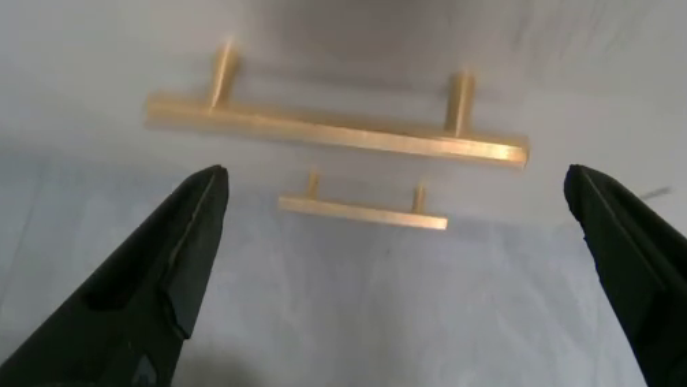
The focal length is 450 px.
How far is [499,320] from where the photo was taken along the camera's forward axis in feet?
1.807

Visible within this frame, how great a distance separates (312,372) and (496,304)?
0.245 m

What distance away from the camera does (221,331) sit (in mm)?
577

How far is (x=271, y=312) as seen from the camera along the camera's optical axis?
1.889ft

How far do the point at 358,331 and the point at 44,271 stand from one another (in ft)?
1.426

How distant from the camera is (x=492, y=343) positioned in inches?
21.51

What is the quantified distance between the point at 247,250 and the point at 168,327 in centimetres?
50.4

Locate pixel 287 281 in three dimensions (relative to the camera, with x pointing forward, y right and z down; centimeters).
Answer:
(58.2, -7.2, 11.3)

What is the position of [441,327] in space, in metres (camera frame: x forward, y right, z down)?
(0.554, 0.123, 0.168)

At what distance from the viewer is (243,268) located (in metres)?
0.593

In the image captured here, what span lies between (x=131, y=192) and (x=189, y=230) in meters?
0.587

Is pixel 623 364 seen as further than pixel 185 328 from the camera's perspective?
Yes

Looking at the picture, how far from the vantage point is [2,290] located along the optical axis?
2.055ft

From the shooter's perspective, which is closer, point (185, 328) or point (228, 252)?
point (185, 328)

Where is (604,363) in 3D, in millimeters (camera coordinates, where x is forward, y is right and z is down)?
(535, 322, 209)

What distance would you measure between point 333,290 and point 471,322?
17.8cm

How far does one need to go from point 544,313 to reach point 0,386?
1.893 ft

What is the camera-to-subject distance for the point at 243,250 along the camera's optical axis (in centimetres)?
59.8

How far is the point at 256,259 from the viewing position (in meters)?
0.594

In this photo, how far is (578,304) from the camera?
54.8cm

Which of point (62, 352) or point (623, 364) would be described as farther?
point (623, 364)
